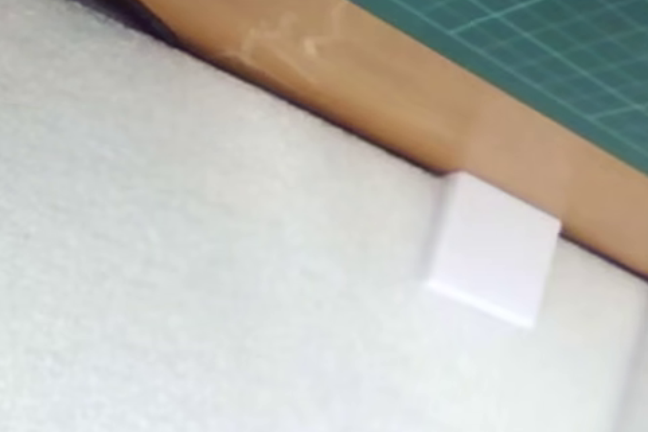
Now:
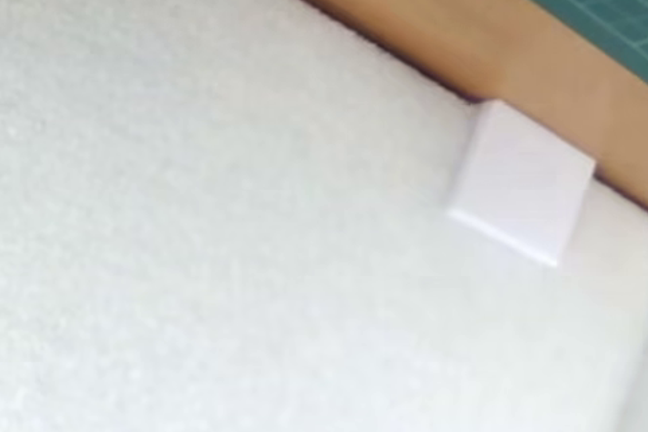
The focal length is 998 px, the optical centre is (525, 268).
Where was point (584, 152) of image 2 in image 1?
[549, 214]
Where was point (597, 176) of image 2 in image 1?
[563, 235]
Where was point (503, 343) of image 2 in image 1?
[486, 406]
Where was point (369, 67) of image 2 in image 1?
[336, 153]
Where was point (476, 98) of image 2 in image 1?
[442, 172]
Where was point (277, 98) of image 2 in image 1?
[251, 191]
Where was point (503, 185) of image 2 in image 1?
[474, 253]
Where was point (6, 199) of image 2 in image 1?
out of view
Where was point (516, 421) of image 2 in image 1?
out of view
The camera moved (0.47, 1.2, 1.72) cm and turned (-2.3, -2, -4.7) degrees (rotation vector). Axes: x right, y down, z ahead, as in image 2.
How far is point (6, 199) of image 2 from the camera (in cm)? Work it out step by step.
In image 1: out of view, so can't triangulate
Estimated depth ≈ 40.9 cm
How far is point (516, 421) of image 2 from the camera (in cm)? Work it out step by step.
In image 1: out of view, so can't triangulate
Estimated depth ≈ 56.7 cm
